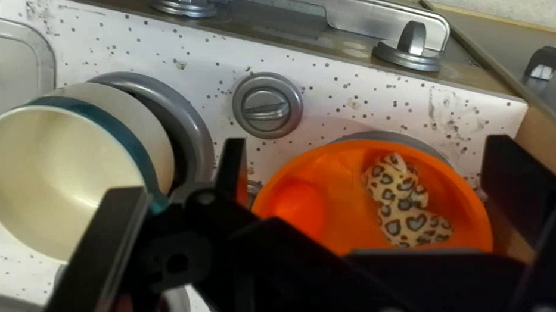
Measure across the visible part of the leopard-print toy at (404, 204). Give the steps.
Actual span ~ 3.7 cm
Endpoints: (379, 220), (427, 191)
Apparent span = sqrt((427 - 379)**2 + (220 - 191)**2) = 56 px
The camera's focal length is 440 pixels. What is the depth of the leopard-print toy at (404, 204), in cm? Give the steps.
Depth = focal length * actual span / apparent span = 440 * 3.7 / 56 = 29.1 cm
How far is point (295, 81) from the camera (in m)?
0.33
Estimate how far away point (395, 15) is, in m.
0.43
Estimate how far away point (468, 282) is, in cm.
8.4
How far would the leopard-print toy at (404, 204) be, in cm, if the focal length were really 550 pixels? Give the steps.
Depth = focal length * actual span / apparent span = 550 * 3.7 / 56 = 36.3 cm
